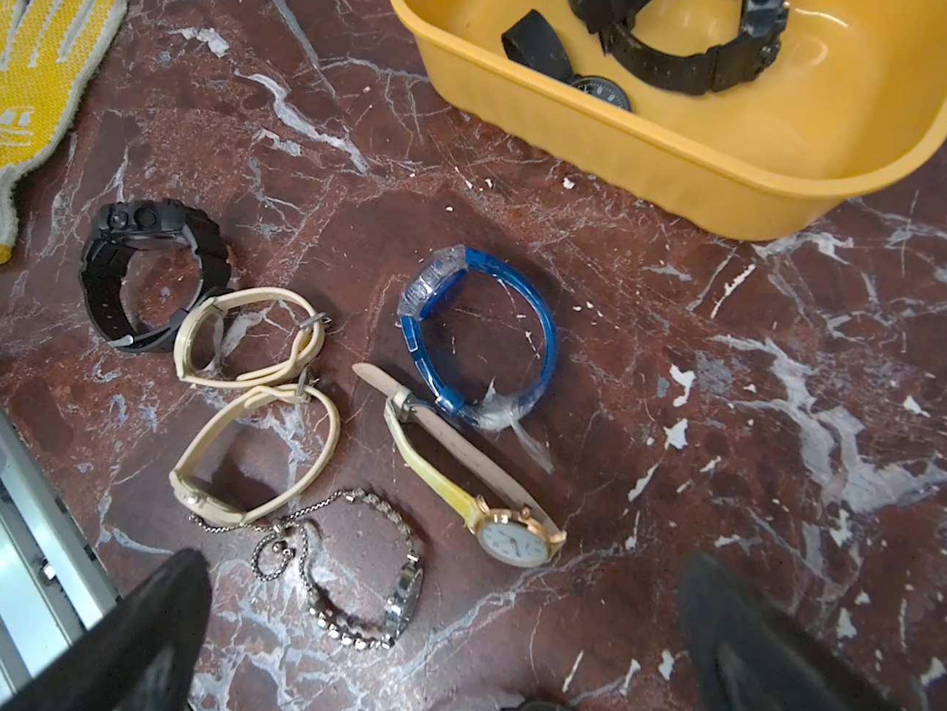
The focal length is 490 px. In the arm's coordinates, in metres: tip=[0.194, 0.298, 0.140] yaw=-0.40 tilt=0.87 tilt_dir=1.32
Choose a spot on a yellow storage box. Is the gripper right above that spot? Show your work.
Yellow storage box: at (741, 175)
Spot straight below the gripper: (493, 540)
Gap right in the image: about 0.099 m
Gap up in the image: about 0.117 m
Image right, in the arm's axes = (cos(yaw), sin(yaw)) = (cos(-0.40), sin(-0.40)) = (0.921, -0.389)
Image up, in the arm's axes = (-sin(yaw), cos(yaw)) = (0.389, 0.921)
Move = gap right * image right + gap up * image up = 0.099 * (0.921, -0.389) + 0.117 * (0.389, 0.921) = (0.137, 0.069) m
New position = tip + move = (0.194, 0.298) + (0.137, 0.069) = (0.331, 0.367) m
Length of the move = sqrt(0.137^2 + 0.069^2) = 0.153 m
Lined up (within 0.02 m)? 0.153 >= 0.02, so no
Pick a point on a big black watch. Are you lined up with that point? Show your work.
Big black watch: at (704, 9)
Spot straight below the gripper: (493, 540)
Gap right in the image: about 0.127 m
Gap up in the image: about 0.256 m
Image right, in the arm's axes = (cos(yaw), sin(yaw)) = (cos(-0.40), sin(-0.40)) = (0.921, -0.389)
Image up, in the arm's axes = (-sin(yaw), cos(yaw)) = (0.389, 0.921)
Move = gap right * image right + gap up * image up = 0.127 * (0.921, -0.389) + 0.256 * (0.389, 0.921) = (0.217, 0.186) m
New position = tip + move = (0.194, 0.298) + (0.217, 0.186) = (0.411, 0.484) m
Length of the move = sqrt(0.217^2 + 0.186^2) = 0.286 m
Lined up (within 0.02 m)? 0.286 >= 0.02, so no
